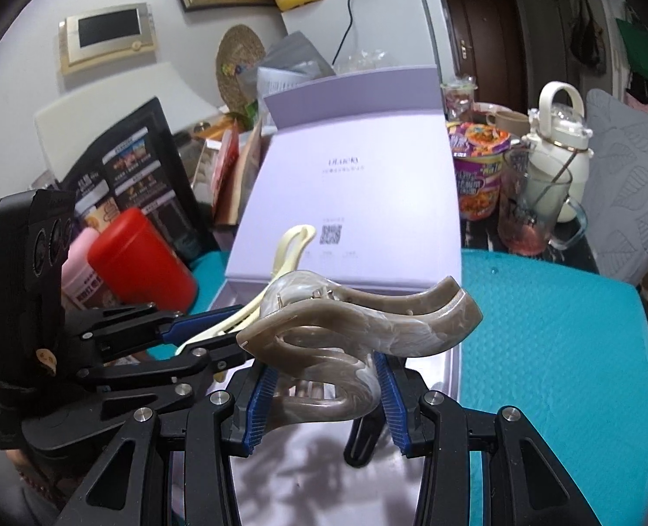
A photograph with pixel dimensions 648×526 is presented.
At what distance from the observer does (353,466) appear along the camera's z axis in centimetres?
15.4

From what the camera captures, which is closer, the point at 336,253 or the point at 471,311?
the point at 471,311

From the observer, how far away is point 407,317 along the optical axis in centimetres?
9.1

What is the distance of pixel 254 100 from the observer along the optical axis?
18.89 inches

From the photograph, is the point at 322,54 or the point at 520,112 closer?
the point at 322,54

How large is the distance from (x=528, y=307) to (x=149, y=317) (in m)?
0.31

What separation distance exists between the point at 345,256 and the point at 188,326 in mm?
134

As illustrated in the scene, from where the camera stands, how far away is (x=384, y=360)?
0.09 m

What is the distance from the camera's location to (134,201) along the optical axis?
0.30 m

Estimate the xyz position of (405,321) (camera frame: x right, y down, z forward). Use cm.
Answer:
(2.9, 2.1, 9.0)

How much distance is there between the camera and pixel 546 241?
236 millimetres

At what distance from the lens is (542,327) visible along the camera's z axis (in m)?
0.18

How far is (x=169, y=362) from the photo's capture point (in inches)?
3.96

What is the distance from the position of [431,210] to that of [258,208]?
17.8 cm

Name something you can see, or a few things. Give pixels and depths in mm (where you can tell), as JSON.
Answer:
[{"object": "teal mat", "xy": [551, 348], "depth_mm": 164}, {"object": "white kettle", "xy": [559, 131]}, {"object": "noodle cup", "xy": [477, 170], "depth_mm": 262}, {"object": "glass mug", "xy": [533, 209]}, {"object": "red canister", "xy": [137, 257], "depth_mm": 258}, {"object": "pink jar", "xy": [78, 266]}]

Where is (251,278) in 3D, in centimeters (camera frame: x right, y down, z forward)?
(-6.9, 1.5, 24.9)

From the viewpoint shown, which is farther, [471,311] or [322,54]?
[322,54]

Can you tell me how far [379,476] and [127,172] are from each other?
44.3 cm
